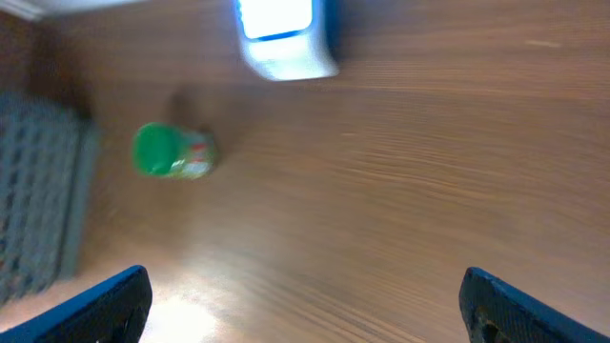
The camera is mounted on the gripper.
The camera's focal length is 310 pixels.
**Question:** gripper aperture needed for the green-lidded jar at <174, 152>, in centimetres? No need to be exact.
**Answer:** I'd put it at 7 centimetres.

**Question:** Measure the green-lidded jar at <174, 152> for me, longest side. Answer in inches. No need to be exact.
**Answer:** 4 inches or so.

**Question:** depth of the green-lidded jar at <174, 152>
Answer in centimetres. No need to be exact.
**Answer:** 39 centimetres from the camera.

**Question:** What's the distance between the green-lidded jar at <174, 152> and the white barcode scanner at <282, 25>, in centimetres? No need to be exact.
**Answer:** ~20 centimetres

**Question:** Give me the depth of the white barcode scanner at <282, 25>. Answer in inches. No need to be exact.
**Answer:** Roughly 13 inches.

